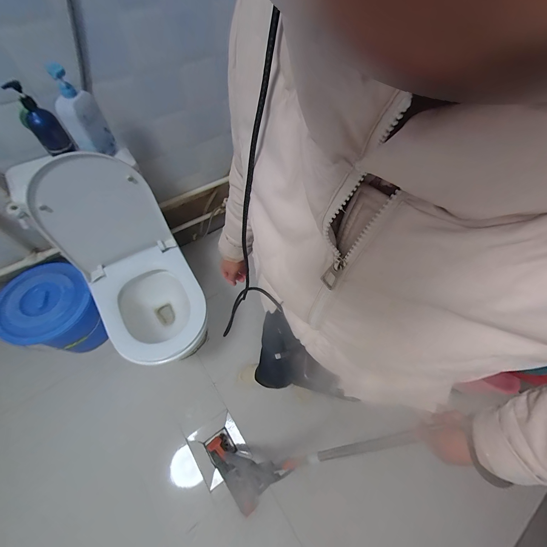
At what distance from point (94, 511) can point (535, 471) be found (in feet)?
5.568

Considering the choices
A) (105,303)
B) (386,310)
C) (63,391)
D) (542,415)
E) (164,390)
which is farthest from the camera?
(164,390)

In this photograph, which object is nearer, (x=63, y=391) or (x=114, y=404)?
(x=63, y=391)

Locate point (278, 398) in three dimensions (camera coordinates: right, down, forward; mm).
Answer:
(21, 547, 1159)

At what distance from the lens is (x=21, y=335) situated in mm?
947

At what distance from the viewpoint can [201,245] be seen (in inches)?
59.46

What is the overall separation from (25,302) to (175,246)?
612 mm

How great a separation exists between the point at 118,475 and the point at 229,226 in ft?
4.957

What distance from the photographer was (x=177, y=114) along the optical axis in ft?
3.666

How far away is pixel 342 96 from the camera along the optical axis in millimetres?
123

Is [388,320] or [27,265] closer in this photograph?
[388,320]

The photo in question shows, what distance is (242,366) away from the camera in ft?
3.936

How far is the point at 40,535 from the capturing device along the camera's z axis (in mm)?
1098

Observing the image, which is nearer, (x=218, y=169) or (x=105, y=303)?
(x=105, y=303)

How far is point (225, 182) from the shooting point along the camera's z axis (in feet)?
4.675

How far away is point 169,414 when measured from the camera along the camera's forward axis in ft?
5.091

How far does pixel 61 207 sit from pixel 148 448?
1.318 m

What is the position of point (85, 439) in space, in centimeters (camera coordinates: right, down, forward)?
(-90.9, 80.2, 127.7)

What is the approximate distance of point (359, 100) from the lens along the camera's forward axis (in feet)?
0.388

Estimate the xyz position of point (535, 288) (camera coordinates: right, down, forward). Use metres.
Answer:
(0.133, 0.008, 0.135)

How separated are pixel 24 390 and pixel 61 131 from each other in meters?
1.103

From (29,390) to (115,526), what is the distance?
0.758m

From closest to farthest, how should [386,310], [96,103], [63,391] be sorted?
[386,310], [96,103], [63,391]
